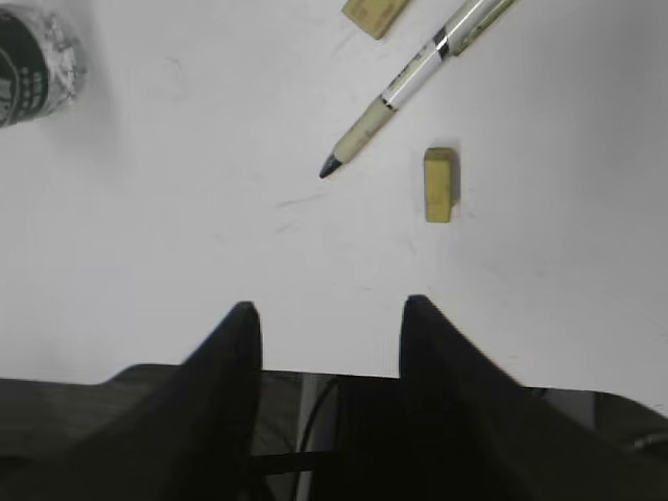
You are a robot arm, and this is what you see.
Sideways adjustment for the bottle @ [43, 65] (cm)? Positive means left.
14
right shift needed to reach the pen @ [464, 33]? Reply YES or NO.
YES
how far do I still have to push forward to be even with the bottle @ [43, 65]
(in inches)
7
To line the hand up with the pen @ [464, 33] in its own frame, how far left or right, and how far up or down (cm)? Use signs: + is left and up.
(-6, 6)
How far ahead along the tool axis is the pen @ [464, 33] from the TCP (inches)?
5
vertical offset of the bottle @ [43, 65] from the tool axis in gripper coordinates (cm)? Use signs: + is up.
4
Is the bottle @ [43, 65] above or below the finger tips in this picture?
above
